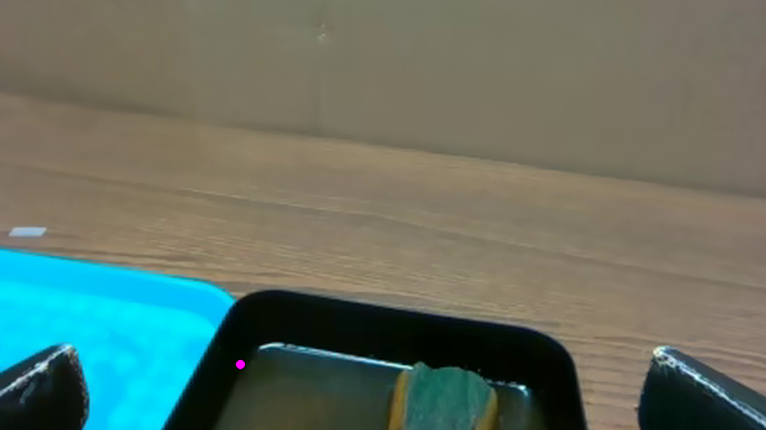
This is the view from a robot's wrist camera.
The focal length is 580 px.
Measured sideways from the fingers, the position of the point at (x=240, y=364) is seven centimetres to the left.
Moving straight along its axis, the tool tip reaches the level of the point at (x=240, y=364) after eighteen centimetres.
